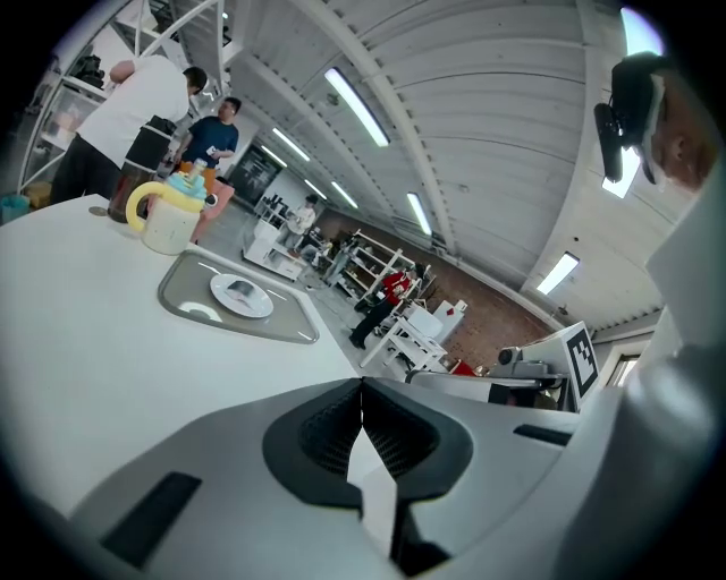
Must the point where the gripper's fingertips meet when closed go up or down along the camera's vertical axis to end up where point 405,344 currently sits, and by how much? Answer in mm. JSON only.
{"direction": "down", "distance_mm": 560}

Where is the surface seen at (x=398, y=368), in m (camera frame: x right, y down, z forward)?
(0.665, 1.284, 2.736)

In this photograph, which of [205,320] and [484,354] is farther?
[484,354]

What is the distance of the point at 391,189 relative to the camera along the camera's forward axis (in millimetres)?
3751

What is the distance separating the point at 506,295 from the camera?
320.1 centimetres

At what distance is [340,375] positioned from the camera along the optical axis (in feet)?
1.33

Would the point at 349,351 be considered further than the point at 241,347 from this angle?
Yes

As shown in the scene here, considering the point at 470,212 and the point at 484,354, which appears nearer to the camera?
the point at 470,212

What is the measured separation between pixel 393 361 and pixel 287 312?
8.970ft

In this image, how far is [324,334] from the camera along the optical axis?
54.2 cm

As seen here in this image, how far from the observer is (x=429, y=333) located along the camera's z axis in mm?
1962

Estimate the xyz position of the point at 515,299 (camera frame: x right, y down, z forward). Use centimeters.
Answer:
(347.4, 13.8, 305.0)

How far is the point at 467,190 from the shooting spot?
2.20m

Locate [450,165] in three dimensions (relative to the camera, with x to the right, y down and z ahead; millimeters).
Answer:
(1328, -1861, 1983)

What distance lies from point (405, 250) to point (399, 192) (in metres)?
1.63

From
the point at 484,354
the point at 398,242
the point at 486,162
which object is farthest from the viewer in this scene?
the point at 398,242

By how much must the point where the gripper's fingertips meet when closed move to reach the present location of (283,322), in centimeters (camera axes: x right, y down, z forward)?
(-21.7, 2.6, 33.2)

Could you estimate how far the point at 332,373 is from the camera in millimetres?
397

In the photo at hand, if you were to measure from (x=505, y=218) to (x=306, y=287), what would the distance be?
372.3cm

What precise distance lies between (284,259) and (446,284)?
3693mm

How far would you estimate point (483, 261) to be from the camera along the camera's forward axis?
364.2cm

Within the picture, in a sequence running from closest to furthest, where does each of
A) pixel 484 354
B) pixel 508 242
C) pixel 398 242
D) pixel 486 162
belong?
pixel 486 162, pixel 508 242, pixel 484 354, pixel 398 242

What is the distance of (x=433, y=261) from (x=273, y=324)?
4619mm

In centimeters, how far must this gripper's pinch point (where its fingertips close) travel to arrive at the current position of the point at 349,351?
233.0

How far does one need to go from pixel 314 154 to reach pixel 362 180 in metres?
1.92

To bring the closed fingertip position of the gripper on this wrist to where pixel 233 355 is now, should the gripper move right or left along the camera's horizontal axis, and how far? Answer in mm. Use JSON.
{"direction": "left", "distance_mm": 229}

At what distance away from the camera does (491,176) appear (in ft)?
5.40
